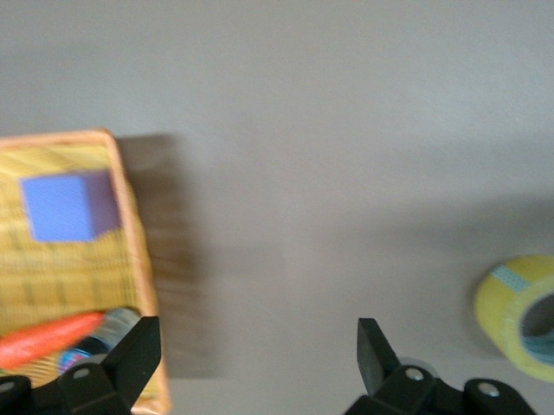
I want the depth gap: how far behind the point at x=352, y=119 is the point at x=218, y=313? 0.052 metres
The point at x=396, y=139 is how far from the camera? 0.327 metres
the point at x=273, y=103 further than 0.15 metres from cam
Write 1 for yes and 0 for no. 1
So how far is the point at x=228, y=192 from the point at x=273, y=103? 0.102 metres
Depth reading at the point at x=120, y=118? 0.350 metres
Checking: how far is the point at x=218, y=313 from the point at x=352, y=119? 0.254 metres
